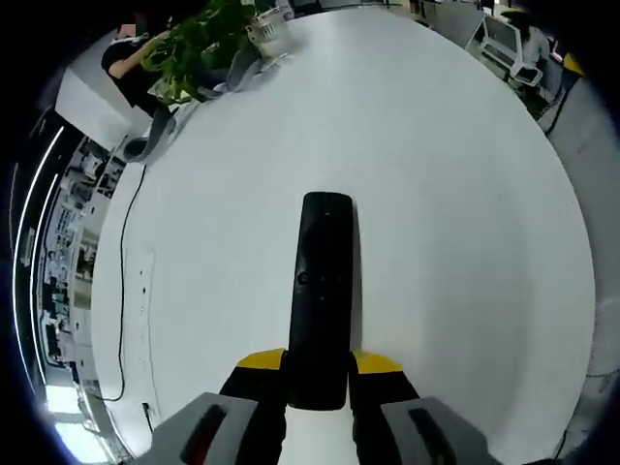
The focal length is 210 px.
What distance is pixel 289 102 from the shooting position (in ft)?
0.750

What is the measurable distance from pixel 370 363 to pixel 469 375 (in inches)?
3.71

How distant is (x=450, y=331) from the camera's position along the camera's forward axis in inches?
4.47

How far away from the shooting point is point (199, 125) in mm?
299

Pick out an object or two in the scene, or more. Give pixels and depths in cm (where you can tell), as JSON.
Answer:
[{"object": "white table", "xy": [437, 194], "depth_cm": 14.2}, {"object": "plant", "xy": [208, 44]}, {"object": "long black remote control", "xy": [321, 291], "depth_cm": 11.8}, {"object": "cable", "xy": [122, 291]}]

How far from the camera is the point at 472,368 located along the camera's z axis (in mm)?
99

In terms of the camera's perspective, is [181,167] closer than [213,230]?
No

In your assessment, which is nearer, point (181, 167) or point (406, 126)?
point (406, 126)

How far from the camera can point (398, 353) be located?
0.121 m

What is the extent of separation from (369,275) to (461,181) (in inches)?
4.55

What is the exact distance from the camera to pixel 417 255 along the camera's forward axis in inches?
5.34

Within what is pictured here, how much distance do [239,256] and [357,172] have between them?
12.9cm

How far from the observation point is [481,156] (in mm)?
137

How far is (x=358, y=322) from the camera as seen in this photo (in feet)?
0.443

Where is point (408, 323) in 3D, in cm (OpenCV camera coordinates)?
(6.1, 5.1, 12.5)

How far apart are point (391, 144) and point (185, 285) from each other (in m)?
0.259

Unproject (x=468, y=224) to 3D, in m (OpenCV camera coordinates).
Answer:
(0.116, -0.019, 0.129)
